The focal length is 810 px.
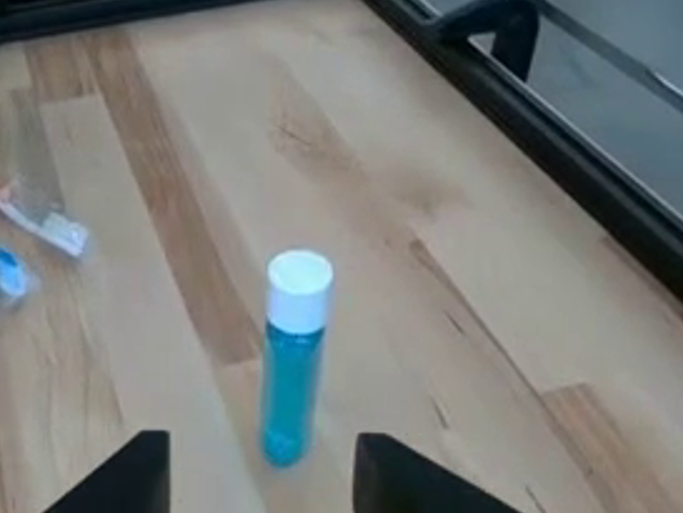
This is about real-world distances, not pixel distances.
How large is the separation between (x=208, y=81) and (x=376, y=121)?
122 millimetres

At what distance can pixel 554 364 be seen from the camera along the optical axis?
15.14 inches

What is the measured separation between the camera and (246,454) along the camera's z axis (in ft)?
1.080

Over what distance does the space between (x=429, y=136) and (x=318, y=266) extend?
26.0 centimetres

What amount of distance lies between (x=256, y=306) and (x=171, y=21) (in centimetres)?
33.3

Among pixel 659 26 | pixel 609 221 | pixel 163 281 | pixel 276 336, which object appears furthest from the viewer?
pixel 659 26

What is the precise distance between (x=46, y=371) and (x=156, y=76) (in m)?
0.281

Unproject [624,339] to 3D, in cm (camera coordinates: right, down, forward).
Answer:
(12.7, 3.9, 40.1)

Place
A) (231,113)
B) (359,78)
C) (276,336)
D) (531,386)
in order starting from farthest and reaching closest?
1. (359,78)
2. (231,113)
3. (531,386)
4. (276,336)

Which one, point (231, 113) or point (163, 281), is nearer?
point (163, 281)

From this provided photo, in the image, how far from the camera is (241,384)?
35.8 centimetres

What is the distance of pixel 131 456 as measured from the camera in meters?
0.092

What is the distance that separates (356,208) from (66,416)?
0.670ft

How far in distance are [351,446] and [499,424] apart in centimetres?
6.4

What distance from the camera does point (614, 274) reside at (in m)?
0.436

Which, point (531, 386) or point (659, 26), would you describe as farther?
point (659, 26)

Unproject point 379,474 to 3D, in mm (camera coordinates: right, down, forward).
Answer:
(4, 25, 93)

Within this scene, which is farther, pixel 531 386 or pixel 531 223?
pixel 531 223

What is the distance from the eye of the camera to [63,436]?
1.068ft

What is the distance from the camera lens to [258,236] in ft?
1.442

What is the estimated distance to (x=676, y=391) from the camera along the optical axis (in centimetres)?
37.7

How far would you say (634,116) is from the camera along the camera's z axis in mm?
2256

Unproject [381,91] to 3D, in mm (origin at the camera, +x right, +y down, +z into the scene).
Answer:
(24, -109, 566)
